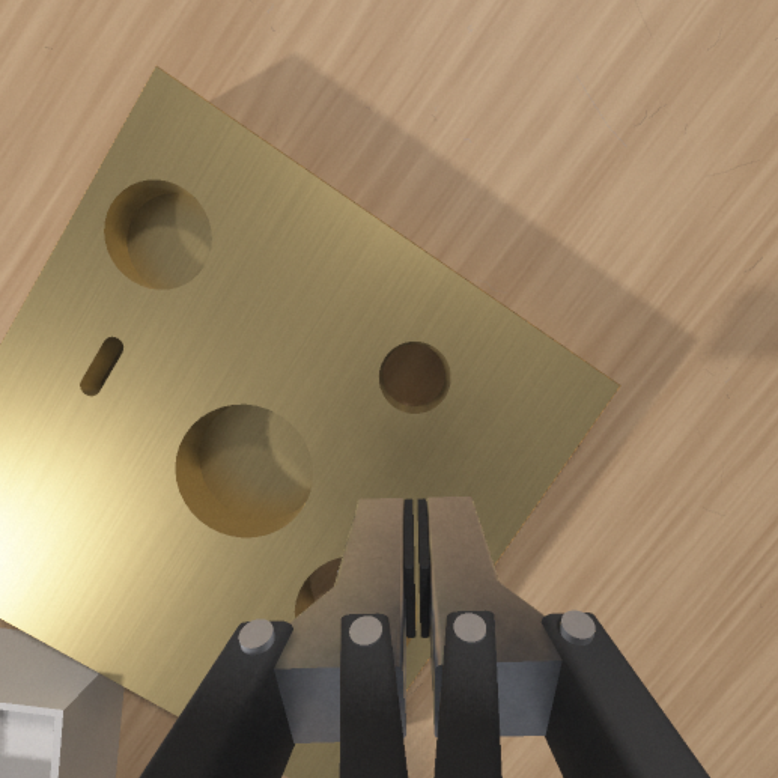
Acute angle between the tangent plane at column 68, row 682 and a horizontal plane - 90 degrees
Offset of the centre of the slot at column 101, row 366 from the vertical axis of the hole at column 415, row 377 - 9.6 cm
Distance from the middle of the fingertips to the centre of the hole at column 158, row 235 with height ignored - 10.5 cm
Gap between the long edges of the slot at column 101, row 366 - 0.6 cm
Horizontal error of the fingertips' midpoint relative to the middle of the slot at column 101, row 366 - 10.2 cm
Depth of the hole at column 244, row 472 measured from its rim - 1.7 cm
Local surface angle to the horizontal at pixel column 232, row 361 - 0 degrees
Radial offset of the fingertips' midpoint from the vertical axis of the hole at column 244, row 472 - 5.4 cm
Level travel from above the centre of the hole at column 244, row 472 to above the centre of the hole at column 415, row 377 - 6.2 cm
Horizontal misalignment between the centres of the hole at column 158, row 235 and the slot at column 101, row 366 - 4.4 cm
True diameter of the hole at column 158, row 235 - 3.2 cm
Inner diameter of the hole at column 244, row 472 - 4.3 cm
